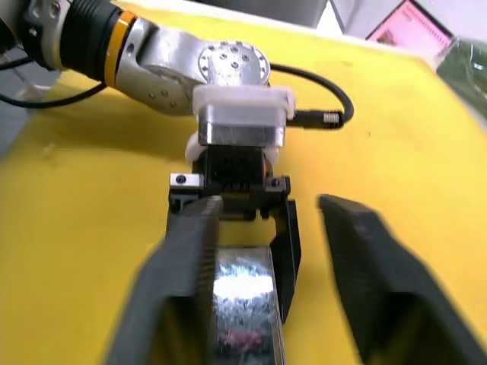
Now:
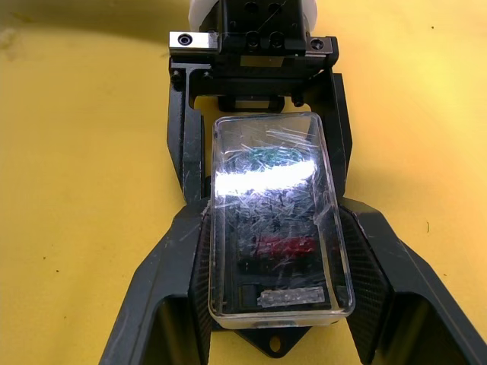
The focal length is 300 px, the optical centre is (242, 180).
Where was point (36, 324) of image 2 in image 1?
out of view
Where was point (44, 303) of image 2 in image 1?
out of view
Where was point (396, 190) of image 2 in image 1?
hidden
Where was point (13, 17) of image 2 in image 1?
[54, 134]
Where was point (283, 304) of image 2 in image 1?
out of view
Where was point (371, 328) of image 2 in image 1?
on the gripper
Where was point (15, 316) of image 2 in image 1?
out of view
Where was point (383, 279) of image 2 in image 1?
on the gripper
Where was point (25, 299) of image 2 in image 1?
out of view
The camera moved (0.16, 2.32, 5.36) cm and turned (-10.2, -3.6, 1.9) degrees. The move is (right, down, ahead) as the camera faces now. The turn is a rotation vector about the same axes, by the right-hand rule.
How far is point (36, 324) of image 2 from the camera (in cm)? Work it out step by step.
In image 1: out of view, so can't triangulate
Estimated depth ≈ 10.1 cm
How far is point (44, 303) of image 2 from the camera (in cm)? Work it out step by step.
In image 1: out of view, so can't triangulate
Estimated depth ≈ 10.4 cm
